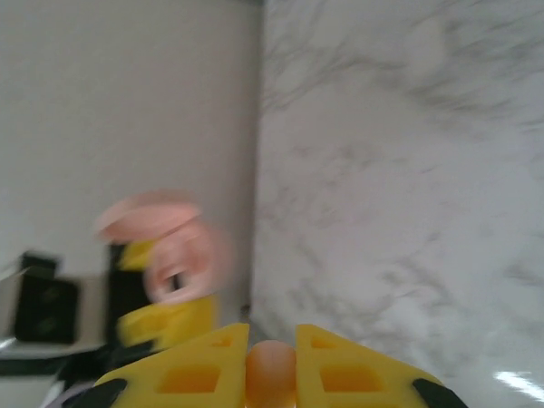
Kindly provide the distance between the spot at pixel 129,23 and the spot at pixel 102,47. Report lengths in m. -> 0.073 m
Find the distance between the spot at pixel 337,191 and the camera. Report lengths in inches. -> 20.7 in
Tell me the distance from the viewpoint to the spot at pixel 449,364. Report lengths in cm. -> 35.9 cm
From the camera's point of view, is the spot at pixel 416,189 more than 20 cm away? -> yes
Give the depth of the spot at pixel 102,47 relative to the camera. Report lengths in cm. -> 67.6 cm
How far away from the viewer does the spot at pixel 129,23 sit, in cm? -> 69.2 cm
